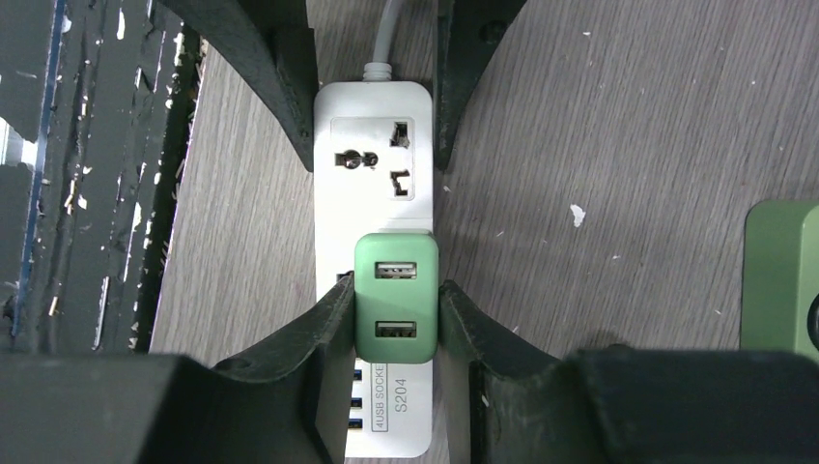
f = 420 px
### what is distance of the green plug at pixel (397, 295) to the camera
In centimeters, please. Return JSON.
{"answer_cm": 12.6}

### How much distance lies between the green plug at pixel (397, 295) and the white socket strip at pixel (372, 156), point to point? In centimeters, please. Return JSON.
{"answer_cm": 6.6}

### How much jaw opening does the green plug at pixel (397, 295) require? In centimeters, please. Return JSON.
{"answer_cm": 2.5}

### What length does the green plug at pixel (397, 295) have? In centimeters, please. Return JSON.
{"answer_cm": 4.0}

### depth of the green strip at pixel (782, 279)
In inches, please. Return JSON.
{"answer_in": 6.8}

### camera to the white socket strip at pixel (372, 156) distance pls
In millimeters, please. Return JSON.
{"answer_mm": 168}

